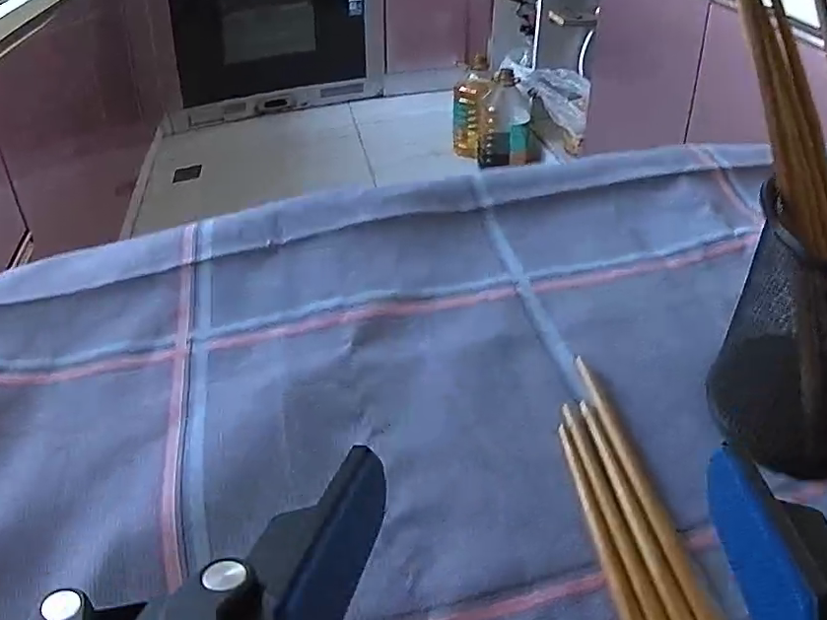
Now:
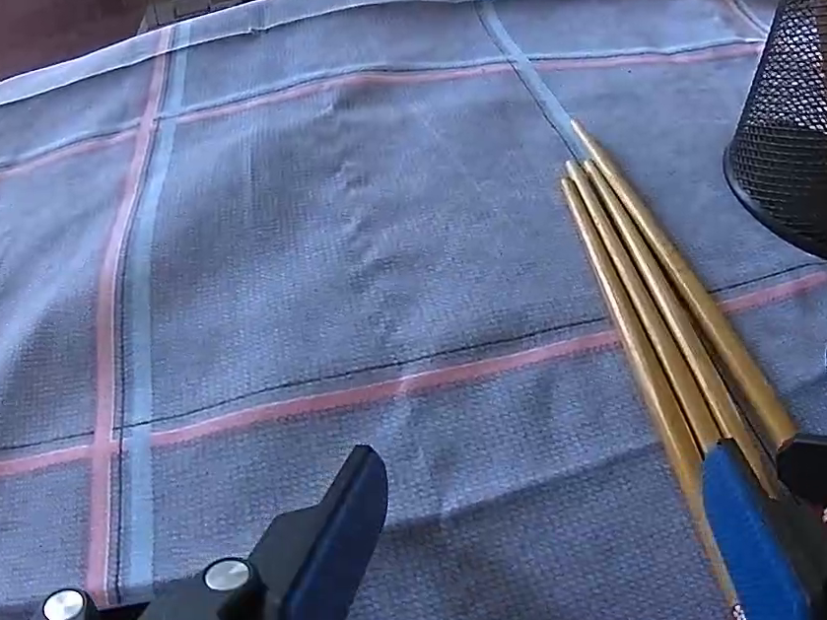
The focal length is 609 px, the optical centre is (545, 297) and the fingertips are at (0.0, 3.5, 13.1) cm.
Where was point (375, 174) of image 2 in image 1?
[394, 423]
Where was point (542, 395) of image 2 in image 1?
out of view
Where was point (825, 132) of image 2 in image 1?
[796, 373]
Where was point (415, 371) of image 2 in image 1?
[439, 616]
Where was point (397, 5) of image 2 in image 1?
[404, 218]
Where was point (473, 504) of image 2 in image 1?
out of view
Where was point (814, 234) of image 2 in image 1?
[785, 456]
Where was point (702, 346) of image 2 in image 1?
[673, 583]
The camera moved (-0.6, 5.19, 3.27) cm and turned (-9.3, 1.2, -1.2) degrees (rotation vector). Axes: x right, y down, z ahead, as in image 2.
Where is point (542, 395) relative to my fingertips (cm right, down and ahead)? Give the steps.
In image 1: out of view, so can't triangulate
Depth by eye ≈ 15.1 cm
Right of the camera = (x - centre x) × depth / focal length = (542 - 545) × 15.1 / 609 = -0.1 cm
Down from the camera = (y - centre y) × depth / focal length = (395 - 297) × 15.1 / 609 = 2.4 cm
Offset = (right, down, depth) - fingertips = (-0.1, 2.4, 15.1) - (0.0, 3.5, 13.1) = (-0.1, -1.1, 2.0) cm
Between the fingers? no
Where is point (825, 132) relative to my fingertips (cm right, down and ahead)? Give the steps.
In image 1: (796, 373)
Lens distortion: too large to triangulate
Depth by eye ≈ 18.1 cm
Right of the camera ≈ 9.3 cm
Down from the camera ≈ -5.5 cm
Offset = (right, down, depth) - fingertips = (9.3, -5.5, 18.1) - (0.0, 3.5, 13.1) = (9.3, -9.0, 5.0) cm
Between the fingers? no
